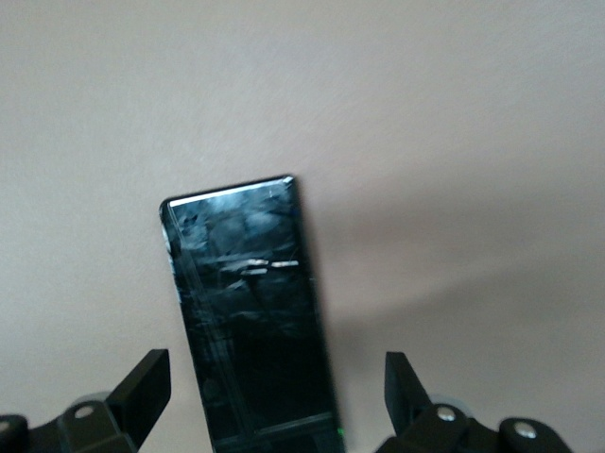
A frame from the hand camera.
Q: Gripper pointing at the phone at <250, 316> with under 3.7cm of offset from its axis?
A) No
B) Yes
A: B
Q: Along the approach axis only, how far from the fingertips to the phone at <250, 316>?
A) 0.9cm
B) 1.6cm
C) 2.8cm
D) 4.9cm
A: C
